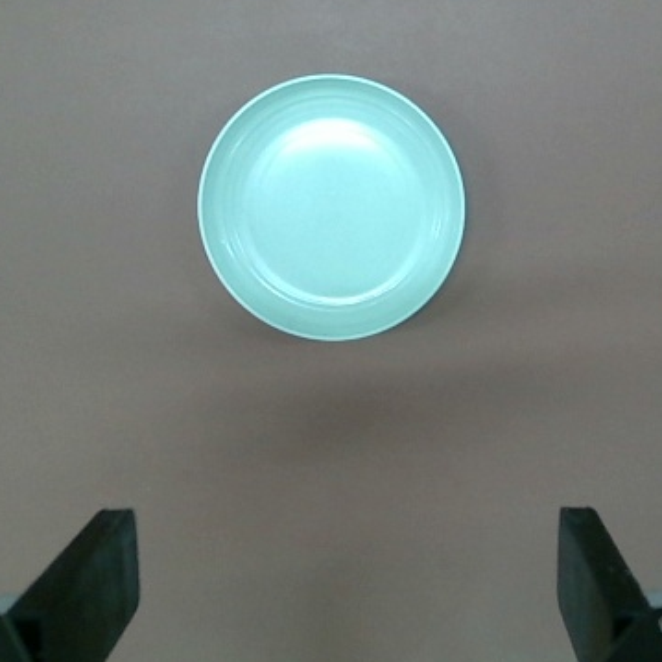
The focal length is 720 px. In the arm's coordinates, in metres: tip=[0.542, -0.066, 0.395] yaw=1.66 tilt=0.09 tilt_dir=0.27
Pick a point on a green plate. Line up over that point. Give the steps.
Green plate: at (329, 207)
Going straight down, the gripper lands at: (373, 243)
Offset right in the image ≈ -0.033 m
Offset up in the image ≈ 0.029 m
Image right, in the arm's axes = (cos(yaw), sin(yaw)) = (cos(1.66), sin(1.66)) = (-0.089, 0.996)
Image up, in the arm's axes = (-sin(yaw), cos(yaw)) = (-0.996, -0.089)
Move = offset right × image right + offset up × image up = -0.033 × (-0.089, 0.996) + 0.029 × (-0.996, -0.089) = (-0.026, -0.035) m
Goal = tip + move = (0.542, -0.066) + (-0.026, -0.035) = (0.516, -0.101) m
Distance to move = √((-0.026)² + (-0.035)²) = 0.044 m
Lined up already (within 0.02 m)? 0.044 ≥ 0.02, so no
